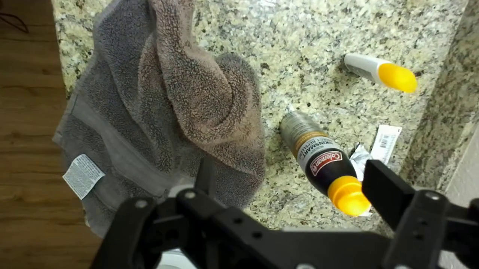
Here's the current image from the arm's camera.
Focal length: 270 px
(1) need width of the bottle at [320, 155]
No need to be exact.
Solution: 5 centimeters
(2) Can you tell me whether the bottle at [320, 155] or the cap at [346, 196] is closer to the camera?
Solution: The cap
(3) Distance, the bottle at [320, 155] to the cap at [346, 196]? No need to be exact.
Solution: 6 centimeters
